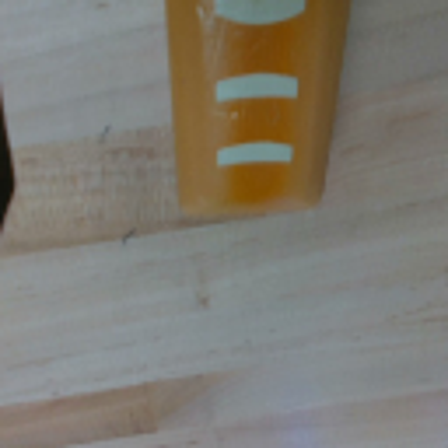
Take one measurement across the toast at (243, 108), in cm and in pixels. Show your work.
True span ≈ 4.6 cm
Opposite edges: (173, 108), (334, 108)
Span in pixels = 334 - 173 = 161 px
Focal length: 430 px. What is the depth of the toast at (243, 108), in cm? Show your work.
Distance from the camera = focal length · true span / span in pixels = 430 · 4.6 / 161 = 12.3 cm
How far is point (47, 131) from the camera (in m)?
0.141
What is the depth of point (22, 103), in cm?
13.6
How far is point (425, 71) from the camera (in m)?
0.138
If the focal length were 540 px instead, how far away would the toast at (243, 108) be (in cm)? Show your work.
Distance from the camera = focal length · true span / span in pixels = 540 · 4.6 / 161 = 15.4 cm
